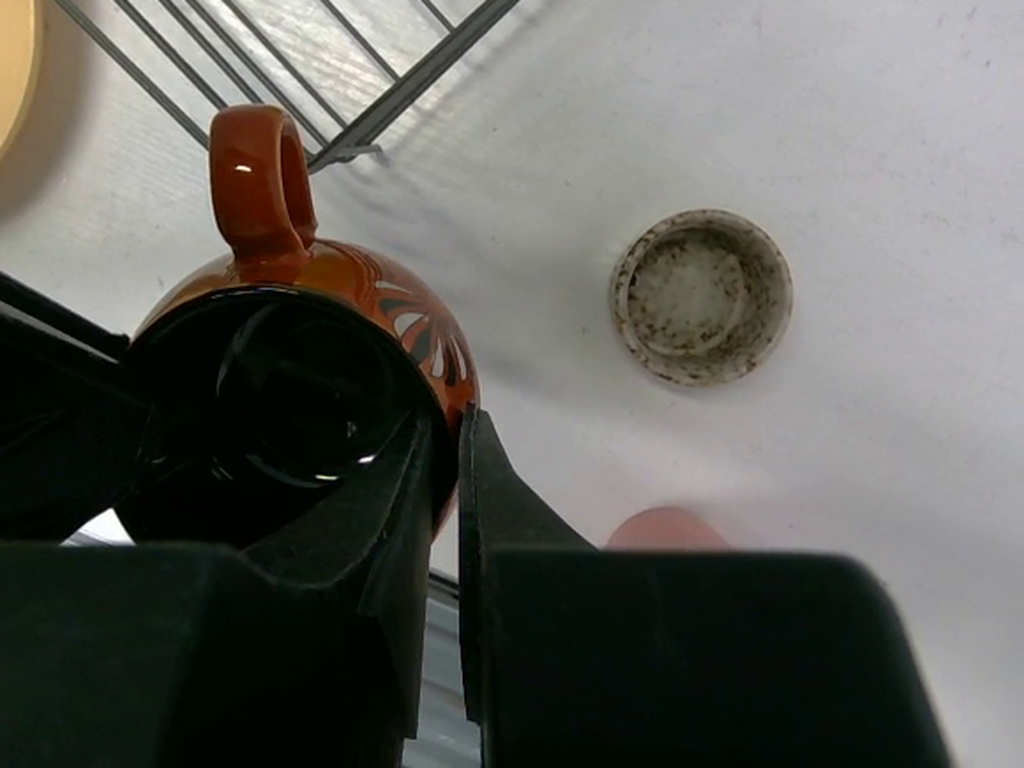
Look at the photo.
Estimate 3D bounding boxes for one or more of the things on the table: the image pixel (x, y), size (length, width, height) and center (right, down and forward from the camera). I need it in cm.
- speckled ceramic bowl: [703, 297], [7.0, 6.9, 3.9], [7.9, -3.8, 30.5] cm

